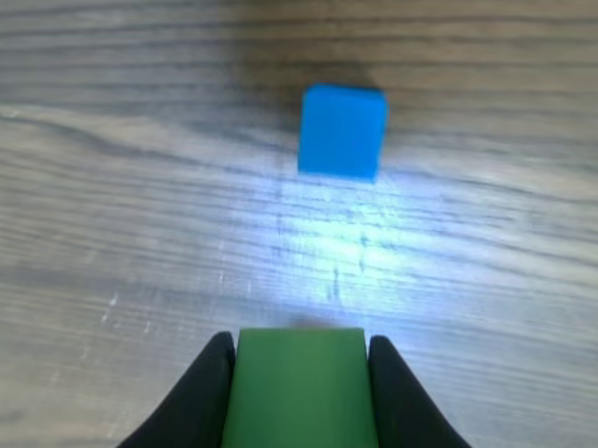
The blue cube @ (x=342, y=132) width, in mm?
27 mm
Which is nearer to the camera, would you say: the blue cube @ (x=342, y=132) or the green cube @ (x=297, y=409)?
the green cube
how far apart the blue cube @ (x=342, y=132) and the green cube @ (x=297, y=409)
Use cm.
9.5 cm
